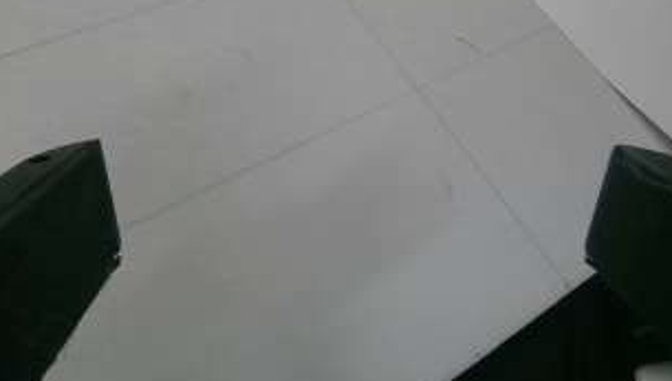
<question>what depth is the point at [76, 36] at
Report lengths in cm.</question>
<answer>Maybe 20.2 cm.</answer>
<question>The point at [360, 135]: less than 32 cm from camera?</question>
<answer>yes</answer>
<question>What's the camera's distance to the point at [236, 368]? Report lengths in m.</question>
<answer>Somewhere near 0.159 m.</answer>
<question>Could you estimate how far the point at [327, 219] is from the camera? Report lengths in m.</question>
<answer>That's 0.187 m.</answer>
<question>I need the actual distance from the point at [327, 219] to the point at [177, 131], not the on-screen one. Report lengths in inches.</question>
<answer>I get 2.8 in.</answer>
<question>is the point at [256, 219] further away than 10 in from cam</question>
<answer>no</answer>
